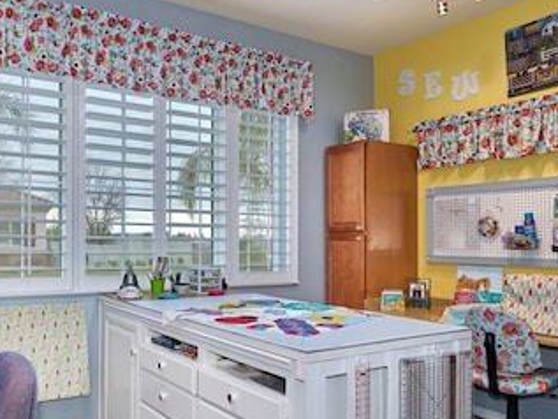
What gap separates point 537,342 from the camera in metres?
3.32

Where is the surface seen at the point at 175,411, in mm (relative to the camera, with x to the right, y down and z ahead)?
(-491, 946, 2452)

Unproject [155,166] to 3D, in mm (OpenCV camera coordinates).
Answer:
(-849, -291, 3626)

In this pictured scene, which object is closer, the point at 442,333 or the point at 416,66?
the point at 442,333

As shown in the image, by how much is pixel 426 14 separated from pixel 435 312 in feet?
7.18

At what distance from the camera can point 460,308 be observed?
11.0ft

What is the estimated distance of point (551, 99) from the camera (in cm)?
383

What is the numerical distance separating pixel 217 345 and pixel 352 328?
1.83ft

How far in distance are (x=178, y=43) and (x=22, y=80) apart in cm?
110

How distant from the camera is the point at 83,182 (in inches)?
130

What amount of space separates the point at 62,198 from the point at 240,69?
1.64 meters

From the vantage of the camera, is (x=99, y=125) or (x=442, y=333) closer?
(x=442, y=333)

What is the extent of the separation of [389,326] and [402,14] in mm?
2736

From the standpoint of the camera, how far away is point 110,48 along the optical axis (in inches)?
135

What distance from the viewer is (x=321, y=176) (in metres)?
4.63

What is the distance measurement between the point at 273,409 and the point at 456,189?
2956 mm

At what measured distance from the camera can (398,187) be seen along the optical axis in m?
4.54

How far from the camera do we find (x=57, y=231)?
3.21m

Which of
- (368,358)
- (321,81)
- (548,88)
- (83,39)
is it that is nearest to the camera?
(368,358)

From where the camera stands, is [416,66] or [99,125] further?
[416,66]

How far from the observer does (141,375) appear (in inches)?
109

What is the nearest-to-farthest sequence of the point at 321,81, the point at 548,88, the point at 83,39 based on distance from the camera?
1. the point at 83,39
2. the point at 548,88
3. the point at 321,81

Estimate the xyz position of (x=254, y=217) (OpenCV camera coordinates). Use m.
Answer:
(-0.21, 0.07, 4.18)
